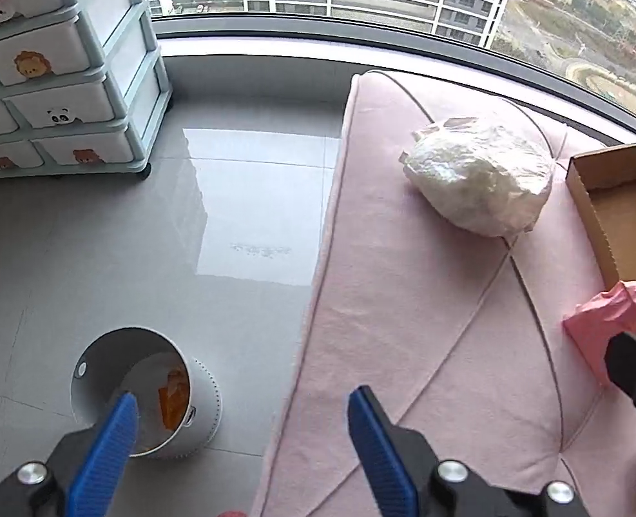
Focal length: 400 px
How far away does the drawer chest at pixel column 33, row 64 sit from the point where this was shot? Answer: 64.6cm
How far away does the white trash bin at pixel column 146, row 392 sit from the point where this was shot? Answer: 77.2cm
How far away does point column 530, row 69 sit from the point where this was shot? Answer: 119.3cm
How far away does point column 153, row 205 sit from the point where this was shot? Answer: 103.0cm
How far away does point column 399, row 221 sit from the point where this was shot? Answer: 31.0cm
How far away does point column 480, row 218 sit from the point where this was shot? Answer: 27.6cm
